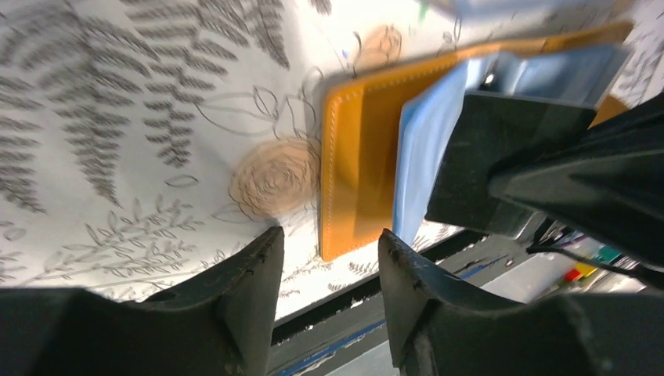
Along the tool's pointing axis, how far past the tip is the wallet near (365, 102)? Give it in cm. Around 2.1 cm to go.
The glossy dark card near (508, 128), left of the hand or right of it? Looks like right.
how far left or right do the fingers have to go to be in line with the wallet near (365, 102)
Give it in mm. Probably 14 mm right.
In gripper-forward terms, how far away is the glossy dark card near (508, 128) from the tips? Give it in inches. That'd be 1.5 in.
